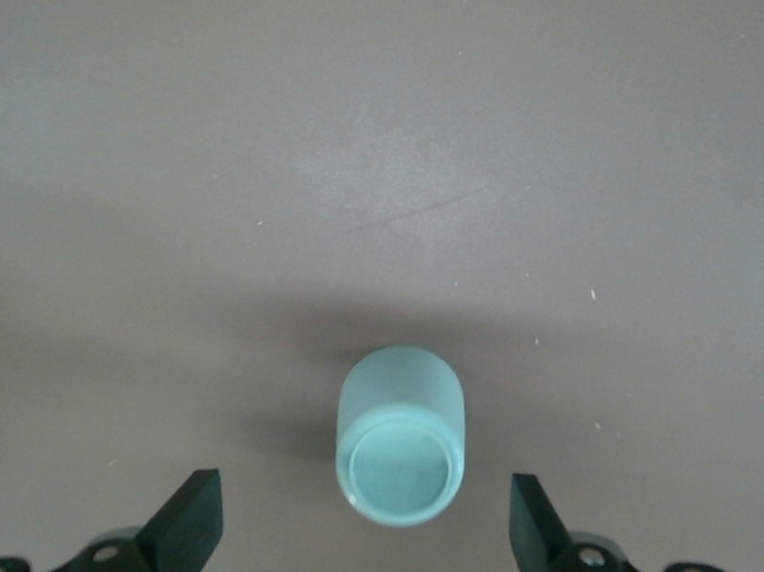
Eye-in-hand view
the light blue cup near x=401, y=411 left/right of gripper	Right.
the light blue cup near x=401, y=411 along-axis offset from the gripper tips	0.049 m.
